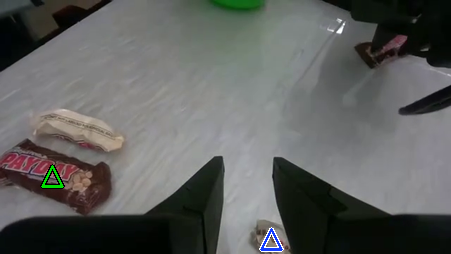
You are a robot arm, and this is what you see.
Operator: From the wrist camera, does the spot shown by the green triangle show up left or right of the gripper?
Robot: left
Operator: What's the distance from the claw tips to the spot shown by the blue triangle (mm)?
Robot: 90
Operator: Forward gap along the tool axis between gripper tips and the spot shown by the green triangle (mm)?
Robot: 44
